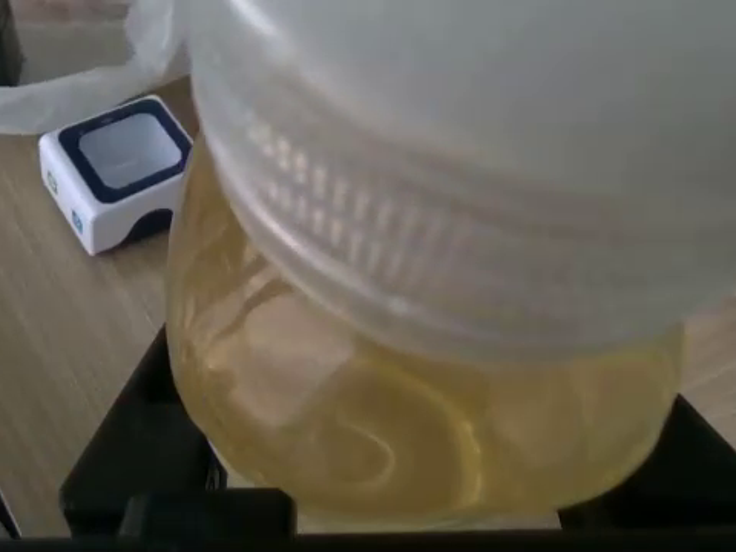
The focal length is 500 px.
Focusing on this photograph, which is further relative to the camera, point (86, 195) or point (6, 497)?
point (86, 195)

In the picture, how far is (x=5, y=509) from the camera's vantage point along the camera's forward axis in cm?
29.4

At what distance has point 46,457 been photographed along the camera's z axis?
0.306 metres

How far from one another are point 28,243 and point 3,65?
18.8 centimetres

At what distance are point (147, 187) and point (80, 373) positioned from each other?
15.0cm

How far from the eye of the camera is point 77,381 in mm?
335

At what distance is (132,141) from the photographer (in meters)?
0.383

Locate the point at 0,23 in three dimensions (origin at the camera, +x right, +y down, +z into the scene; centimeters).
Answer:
(-31.7, -21.8, 40.6)

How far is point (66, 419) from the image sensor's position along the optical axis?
0.321m

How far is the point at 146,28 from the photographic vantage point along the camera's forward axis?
19.02 inches

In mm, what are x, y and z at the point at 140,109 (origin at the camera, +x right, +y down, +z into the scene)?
(-189, -138, 401)

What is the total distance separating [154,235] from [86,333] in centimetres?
10.3

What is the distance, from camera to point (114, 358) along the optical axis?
35.2cm

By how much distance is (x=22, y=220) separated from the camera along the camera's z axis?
37.8 centimetres

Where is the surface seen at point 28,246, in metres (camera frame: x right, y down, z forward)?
(-0.264, -0.023, 0.369)

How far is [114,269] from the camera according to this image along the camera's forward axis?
38.7 cm

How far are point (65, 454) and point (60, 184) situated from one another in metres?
0.196

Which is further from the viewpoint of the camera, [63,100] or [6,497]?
[63,100]

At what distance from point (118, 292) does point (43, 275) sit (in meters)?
0.056

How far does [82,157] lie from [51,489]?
0.236m
